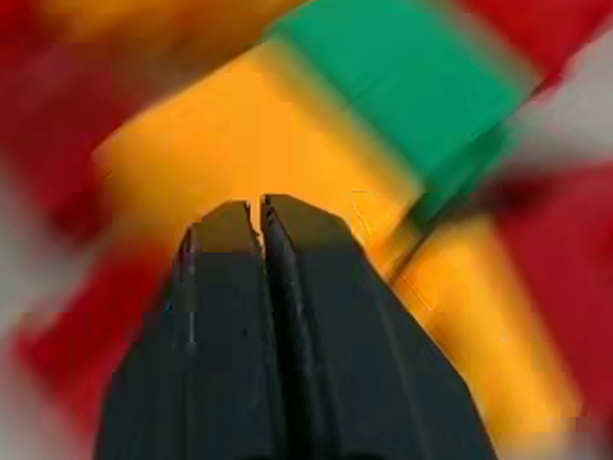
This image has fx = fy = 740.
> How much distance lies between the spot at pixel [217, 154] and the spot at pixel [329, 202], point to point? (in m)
0.018
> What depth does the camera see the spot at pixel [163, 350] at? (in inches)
2.6
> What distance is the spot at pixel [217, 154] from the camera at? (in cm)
11.2
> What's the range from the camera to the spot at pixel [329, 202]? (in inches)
4.4
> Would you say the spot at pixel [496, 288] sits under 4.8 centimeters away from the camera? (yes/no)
no
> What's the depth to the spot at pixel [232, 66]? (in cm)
11.9
